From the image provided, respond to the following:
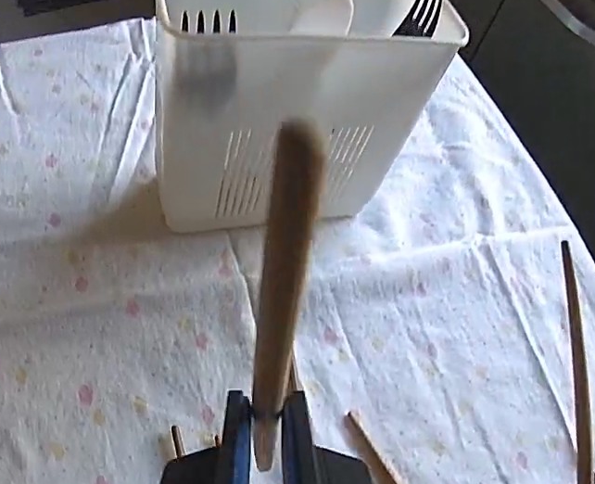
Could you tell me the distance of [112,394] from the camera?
0.948 ft

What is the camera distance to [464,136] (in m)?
0.454

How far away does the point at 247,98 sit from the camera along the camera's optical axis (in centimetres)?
25.7

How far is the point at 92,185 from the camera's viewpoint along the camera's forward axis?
14.01 inches

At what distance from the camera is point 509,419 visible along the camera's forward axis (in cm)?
33.2

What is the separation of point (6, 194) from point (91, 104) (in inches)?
3.80

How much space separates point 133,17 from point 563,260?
1.488m

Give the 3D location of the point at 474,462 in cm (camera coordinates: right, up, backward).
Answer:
(10.8, -13.0, -31.2)

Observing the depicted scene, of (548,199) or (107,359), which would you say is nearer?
(107,359)

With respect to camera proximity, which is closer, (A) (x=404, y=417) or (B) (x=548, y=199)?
(A) (x=404, y=417)

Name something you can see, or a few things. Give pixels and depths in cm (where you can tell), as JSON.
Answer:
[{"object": "pale wooden chopstick", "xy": [289, 256]}, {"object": "white utensil holder", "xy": [306, 98], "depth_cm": 26.5}]

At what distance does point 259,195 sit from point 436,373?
5.99 inches

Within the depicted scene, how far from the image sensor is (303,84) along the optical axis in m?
0.256

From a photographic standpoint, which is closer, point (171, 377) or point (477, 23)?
point (171, 377)

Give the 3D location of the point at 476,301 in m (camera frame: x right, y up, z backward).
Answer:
(0.122, -0.040, -0.373)

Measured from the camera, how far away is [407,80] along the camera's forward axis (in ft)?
0.882

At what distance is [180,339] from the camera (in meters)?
0.313

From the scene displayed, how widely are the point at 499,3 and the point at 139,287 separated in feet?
2.237
